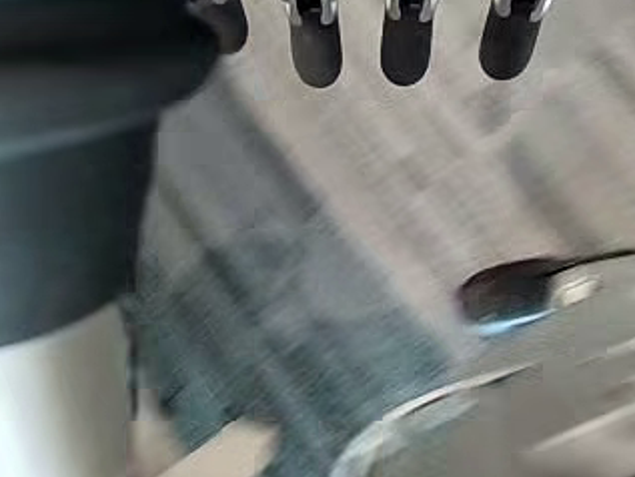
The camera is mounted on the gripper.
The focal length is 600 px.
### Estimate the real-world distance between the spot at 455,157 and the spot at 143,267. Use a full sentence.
The distance of the spot at 455,157 from the spot at 143,267 is about 356 millimeters.

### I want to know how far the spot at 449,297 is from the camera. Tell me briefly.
The depth at the spot at 449,297 is 560 millimeters.

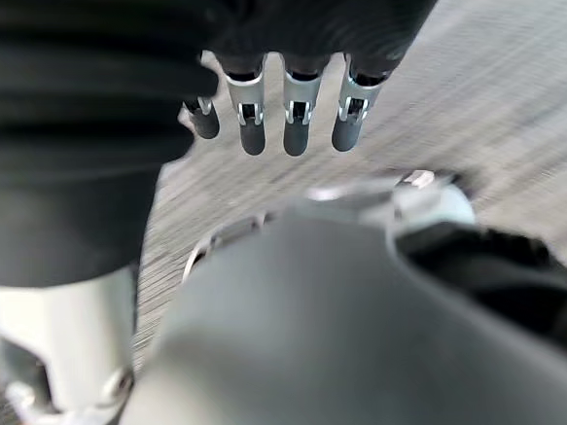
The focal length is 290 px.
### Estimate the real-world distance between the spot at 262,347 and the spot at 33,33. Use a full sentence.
The distance of the spot at 262,347 from the spot at 33,33 is about 101 millimeters.

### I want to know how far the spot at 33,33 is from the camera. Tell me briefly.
The depth at the spot at 33,33 is 40 millimeters.

